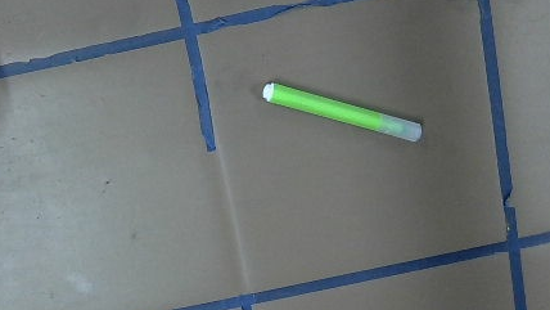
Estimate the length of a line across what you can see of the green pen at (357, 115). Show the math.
True size ≈ 13.6 cm
Edges: (263, 90), (421, 133)
Size in the image = √((421 − 263)² + (133 − 90)²) = 164 px
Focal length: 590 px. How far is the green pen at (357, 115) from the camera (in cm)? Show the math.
Distance = focal length × true size / size in the image = 590 × 13.6 / 164 = 48.9 cm
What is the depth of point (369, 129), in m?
0.493
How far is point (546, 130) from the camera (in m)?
0.501
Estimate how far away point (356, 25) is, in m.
0.484
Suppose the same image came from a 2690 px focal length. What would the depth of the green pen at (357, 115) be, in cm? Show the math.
Distance = focal length × true size / size in the image = 2690 × 13.6 / 164 = 223.1 cm
